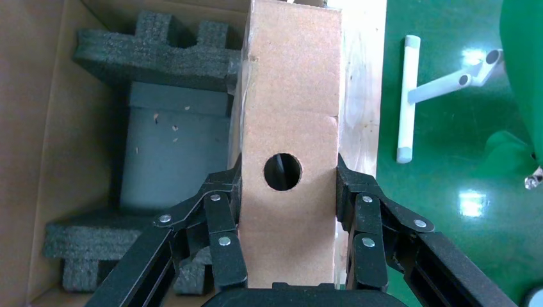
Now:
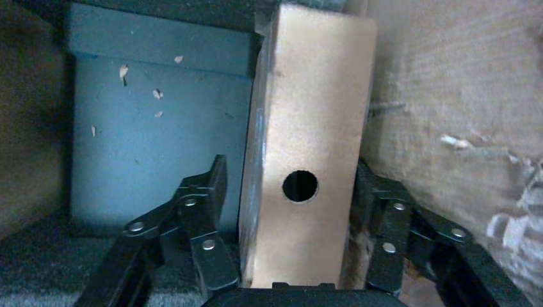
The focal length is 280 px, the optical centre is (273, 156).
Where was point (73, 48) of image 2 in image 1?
[130, 104]
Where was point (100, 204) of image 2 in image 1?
[138, 195]
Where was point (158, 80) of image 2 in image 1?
[175, 120]
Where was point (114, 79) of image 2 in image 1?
[150, 120]
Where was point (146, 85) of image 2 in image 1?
[168, 123]
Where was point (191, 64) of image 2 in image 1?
[194, 111]
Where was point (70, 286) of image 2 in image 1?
[126, 227]
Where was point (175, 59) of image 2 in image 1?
[185, 108]
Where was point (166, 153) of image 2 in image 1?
[179, 163]
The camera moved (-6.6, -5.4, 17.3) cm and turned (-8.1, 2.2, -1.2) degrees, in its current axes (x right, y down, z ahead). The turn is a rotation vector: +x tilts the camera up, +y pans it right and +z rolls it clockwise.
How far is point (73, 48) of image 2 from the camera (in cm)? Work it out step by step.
In image 1: (130, 104)
Lens distortion: small
With the camera's turn undone = (130, 104) rotated by (8.1, -2.2, 1.2) degrees = (112, 57)
Parallax in x = 112 − 73 = 39 px
Pixels from centre = 112 − 273 = -161 px
Depth = (focal length × move right − pixels from centre × move ahead) / parallax = (280 × (-6.6) − (-161) × 17.3) / 39 = (-1848 − (-2785.3)) / 39 = 937.3 / 39 = 24.0 cm
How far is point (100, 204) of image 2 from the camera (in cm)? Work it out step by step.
In image 1: (138, 195)
Lens distortion: small
With the camera's turn undone = (138, 195) rotated by (8.1, -2.2, 1.2) degrees = (125, 153)
Parallax in y = 153 − 204 = -51 px
Pixels from centre = 153 − 156 = -3 px
Depth = (focal length × move down − pixels from centre × move ahead) / parallax = (280 × (-5.4) − (-3) × 17.3) / (-51) = (-1512 − (-51.9)) / (-51) = -1460.1 / (-51) = 28.6 cm
